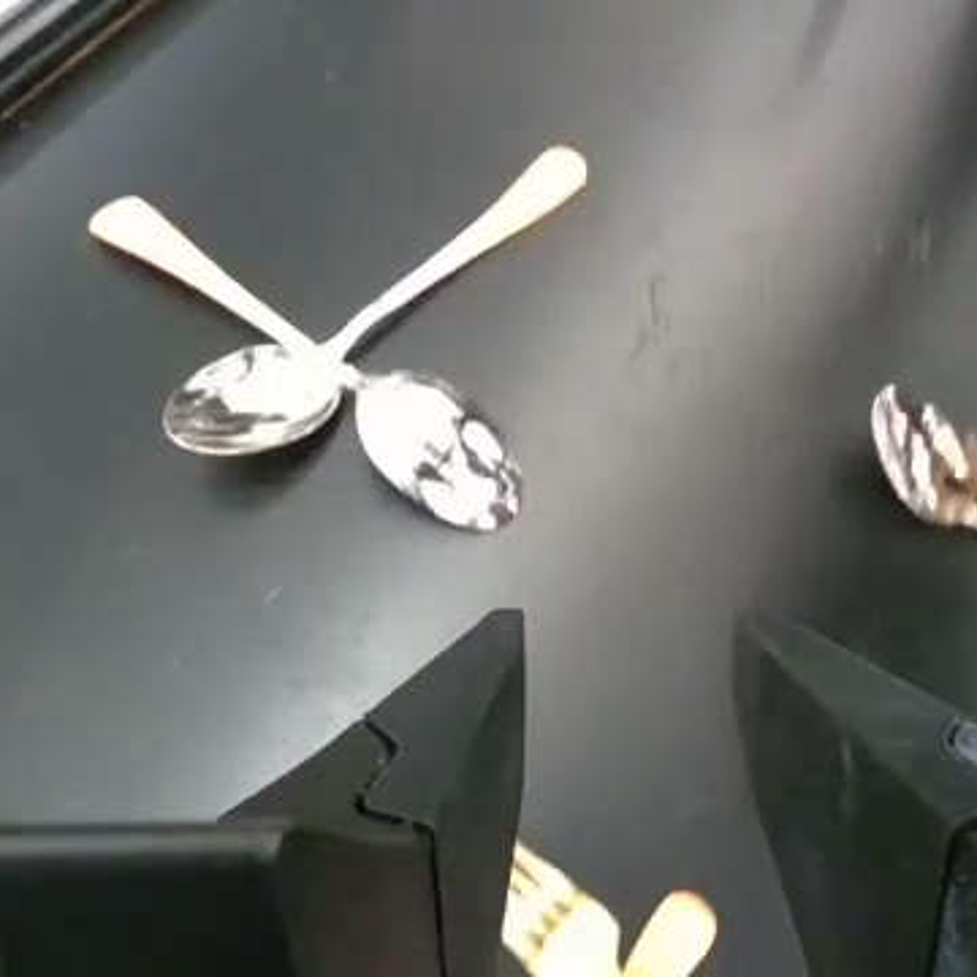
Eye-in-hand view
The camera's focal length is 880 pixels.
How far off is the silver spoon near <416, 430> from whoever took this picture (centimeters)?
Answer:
30.4 cm
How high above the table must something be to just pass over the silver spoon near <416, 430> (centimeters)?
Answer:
3.2 cm
